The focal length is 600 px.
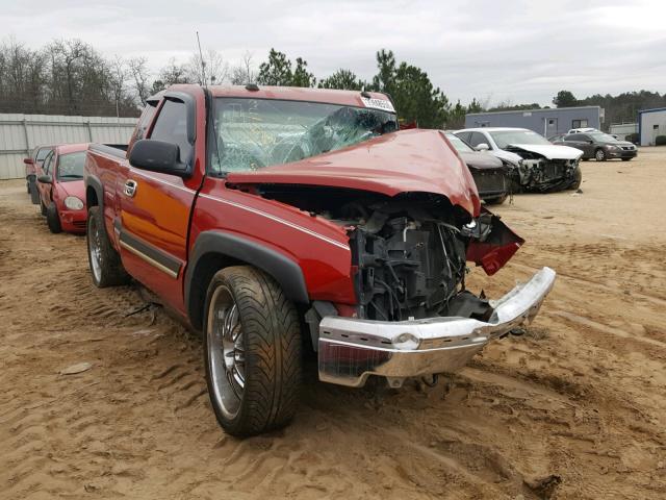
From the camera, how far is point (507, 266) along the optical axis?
718 cm

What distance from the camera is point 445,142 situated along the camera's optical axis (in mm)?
3916

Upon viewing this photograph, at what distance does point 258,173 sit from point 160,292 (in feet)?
5.17

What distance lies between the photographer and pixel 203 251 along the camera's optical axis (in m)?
3.39

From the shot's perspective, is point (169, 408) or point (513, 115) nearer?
point (169, 408)

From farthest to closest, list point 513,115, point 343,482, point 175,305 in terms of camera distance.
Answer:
point 513,115, point 175,305, point 343,482

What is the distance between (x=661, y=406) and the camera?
11.7 feet

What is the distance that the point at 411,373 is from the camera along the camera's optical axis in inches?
106

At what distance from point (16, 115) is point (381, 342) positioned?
1133 inches

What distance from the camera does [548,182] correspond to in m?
14.1

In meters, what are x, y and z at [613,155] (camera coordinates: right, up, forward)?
(13.02, 4.37, 27.77)

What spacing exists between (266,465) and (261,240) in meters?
1.13

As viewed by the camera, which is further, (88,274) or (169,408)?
(88,274)

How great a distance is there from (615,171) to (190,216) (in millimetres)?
21117

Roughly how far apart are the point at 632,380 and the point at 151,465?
3.03m

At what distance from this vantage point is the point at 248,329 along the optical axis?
9.51 ft

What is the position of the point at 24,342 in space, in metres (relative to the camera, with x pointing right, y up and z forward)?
(-2.53, -0.75, 4.90)

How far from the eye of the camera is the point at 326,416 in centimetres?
346

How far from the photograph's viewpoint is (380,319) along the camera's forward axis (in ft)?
9.86

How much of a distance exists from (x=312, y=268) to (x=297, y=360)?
472 mm

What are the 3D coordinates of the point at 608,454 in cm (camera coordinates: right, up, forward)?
(141, -105, 306)

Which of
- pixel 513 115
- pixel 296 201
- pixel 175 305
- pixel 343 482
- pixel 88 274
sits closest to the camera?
pixel 343 482
